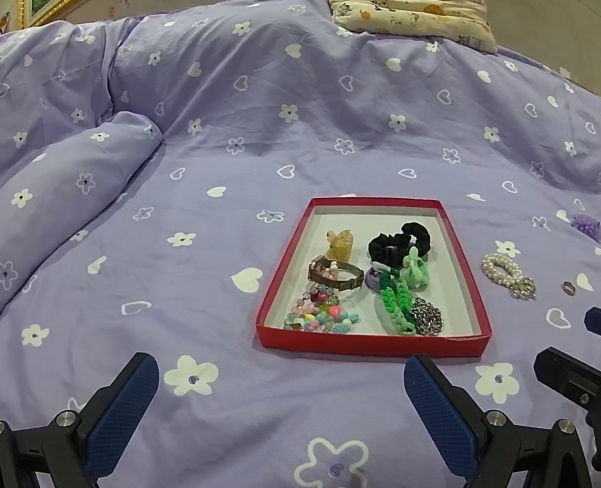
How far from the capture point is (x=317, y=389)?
0.186 metres

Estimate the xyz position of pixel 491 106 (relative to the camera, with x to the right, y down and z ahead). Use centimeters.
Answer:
(46.1, -34.0, 54.4)

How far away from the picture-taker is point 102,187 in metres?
0.499

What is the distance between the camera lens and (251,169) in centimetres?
58.9

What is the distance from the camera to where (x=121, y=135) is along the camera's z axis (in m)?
0.563

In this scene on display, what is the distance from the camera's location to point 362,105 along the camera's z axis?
1.916ft

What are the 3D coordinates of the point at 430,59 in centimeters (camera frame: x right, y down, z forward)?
(32.2, -45.7, 56.5)

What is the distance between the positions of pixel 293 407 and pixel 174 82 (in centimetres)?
75.0

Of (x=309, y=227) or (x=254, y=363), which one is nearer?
(x=254, y=363)

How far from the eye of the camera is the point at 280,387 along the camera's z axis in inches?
7.99

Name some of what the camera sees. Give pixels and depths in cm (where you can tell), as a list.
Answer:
- patterned pillow (412, 4)
- black scrunchie (399, 241): 36.9 cm
- small brown ring (569, 287)
- pearl bracelet (505, 271)
- brown bracelet (336, 275)
- red tray (280, 272): 32.5 cm

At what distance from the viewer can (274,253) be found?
14.94 inches

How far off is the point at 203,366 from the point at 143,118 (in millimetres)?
686

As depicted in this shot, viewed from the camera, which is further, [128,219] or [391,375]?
[128,219]

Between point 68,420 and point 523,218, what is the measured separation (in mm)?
602

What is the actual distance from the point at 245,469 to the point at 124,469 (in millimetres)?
98

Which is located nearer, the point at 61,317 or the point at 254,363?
the point at 254,363

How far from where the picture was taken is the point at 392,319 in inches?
10.01
